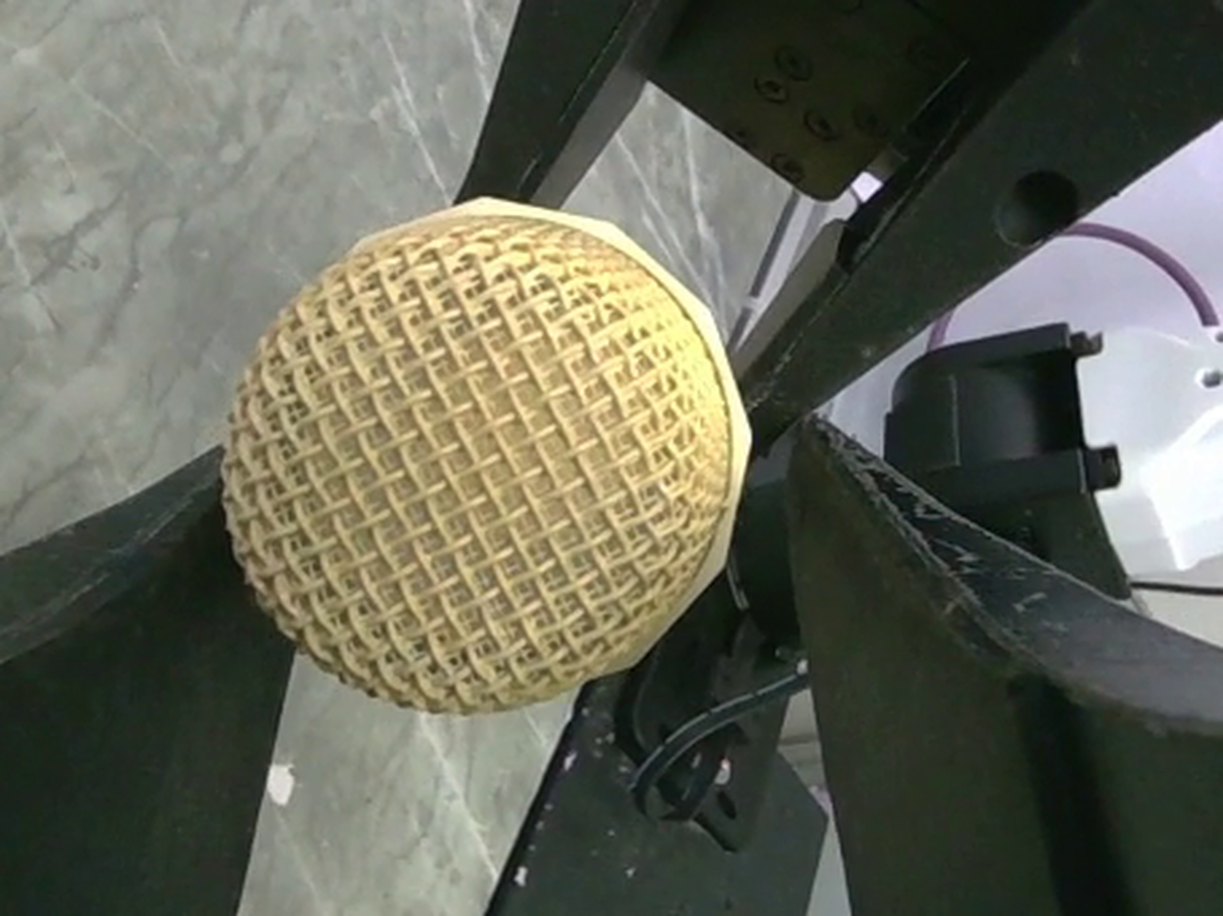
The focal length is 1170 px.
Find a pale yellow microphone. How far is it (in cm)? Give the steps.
Position in the image: (488, 440)
Endpoints: (299, 646), (670, 275)
Size in the image = √((670 − 299)² + (646 − 275)²) = 525 px
Actual size ≈ 4.8 cm
Depth = focal length × actual size ÷ size in the image = 1170 × 4.8 ÷ 525 = 10.7 cm
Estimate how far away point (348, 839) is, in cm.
28.8
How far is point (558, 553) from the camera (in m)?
0.10
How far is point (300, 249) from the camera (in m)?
0.34
